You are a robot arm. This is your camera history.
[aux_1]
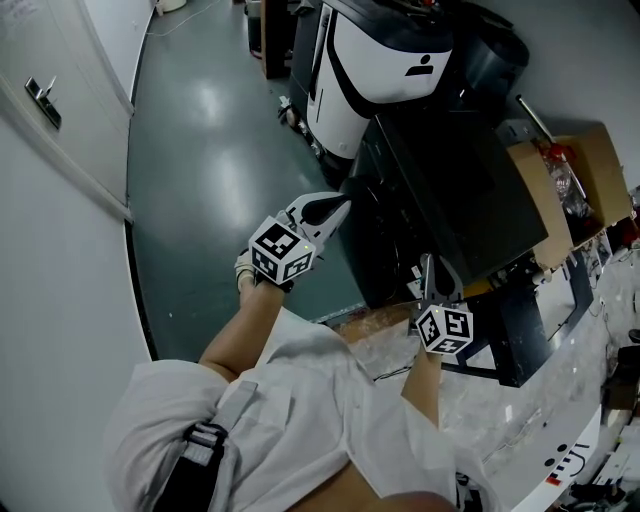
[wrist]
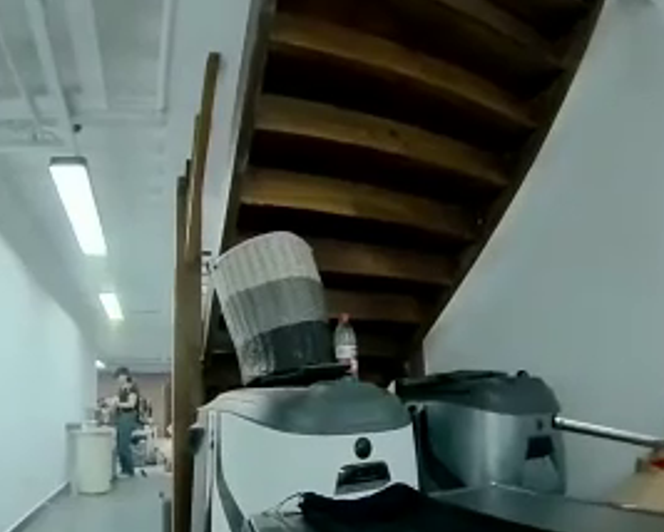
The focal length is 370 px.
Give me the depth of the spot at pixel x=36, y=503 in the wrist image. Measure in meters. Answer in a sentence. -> The spot at pixel x=36, y=503 in the wrist image has a depth from the camera of 1.99 m.
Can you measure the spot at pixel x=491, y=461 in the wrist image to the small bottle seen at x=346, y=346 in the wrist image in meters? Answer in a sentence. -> Going straight from the spot at pixel x=491, y=461 in the wrist image to the small bottle seen at x=346, y=346 in the wrist image covers 0.61 m.
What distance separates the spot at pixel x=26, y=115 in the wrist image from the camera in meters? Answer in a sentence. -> From where the picture was taken, the spot at pixel x=26, y=115 in the wrist image is about 1.34 m away.
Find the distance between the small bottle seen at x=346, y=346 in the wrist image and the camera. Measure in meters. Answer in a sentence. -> Measured from the camera, the small bottle seen at x=346, y=346 in the wrist image is 1.15 m away.
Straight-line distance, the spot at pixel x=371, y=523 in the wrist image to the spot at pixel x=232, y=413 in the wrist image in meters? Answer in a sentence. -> The actual distance between the spot at pixel x=371, y=523 in the wrist image and the spot at pixel x=232, y=413 in the wrist image is close to 0.55 m.
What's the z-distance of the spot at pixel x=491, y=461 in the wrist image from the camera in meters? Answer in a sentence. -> The distance between the camera and the spot at pixel x=491, y=461 in the wrist image comes out to 1.13 m.
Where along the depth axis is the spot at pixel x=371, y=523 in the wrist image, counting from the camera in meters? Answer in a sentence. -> The estimated depth of the spot at pixel x=371, y=523 in the wrist image from the camera is 0.46 m.
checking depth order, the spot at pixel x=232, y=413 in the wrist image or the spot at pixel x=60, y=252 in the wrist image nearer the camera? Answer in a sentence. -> Measured from the camera, the closer of the spot at pixel x=232, y=413 in the wrist image and the spot at pixel x=60, y=252 in the wrist image is the spot at pixel x=232, y=413 in the wrist image.
